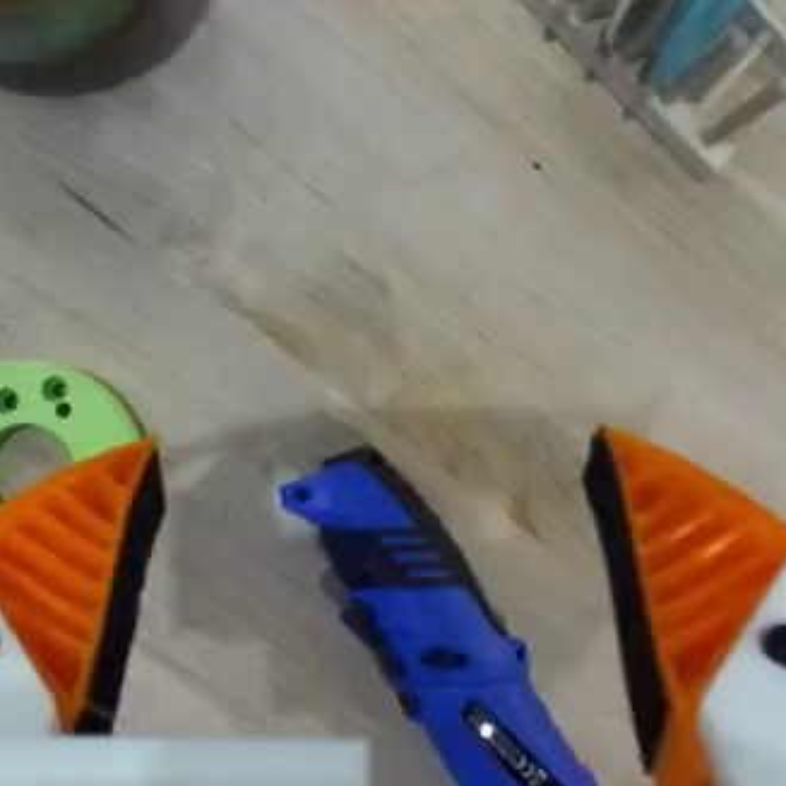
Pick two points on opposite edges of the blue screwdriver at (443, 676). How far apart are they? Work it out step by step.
Actual span ~ 5.1 cm
Edge pixels: (402, 704), (508, 634)
Span in pixels = sqrt((508 - 402)**2 + (704 - 634)**2) = 127 px
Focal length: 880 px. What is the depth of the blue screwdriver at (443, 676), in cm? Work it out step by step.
Depth = focal length * actual span / span in pixels = 880 * 5.1 / 127 = 35.3 cm
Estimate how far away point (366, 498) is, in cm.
34.4
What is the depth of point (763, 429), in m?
0.404
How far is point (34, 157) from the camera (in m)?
0.367
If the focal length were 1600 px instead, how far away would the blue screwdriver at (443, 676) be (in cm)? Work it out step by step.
Depth = focal length * actual span / span in pixels = 1600 * 5.1 / 127 = 64.3 cm
